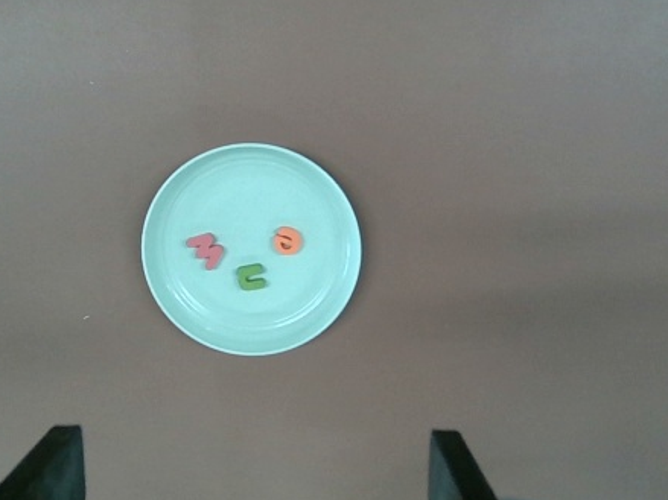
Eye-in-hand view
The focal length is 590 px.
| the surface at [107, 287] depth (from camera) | 558 mm |
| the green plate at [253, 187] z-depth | 534 mm |
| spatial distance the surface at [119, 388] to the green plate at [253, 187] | 247 mm |
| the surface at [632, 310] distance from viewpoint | 584 mm |
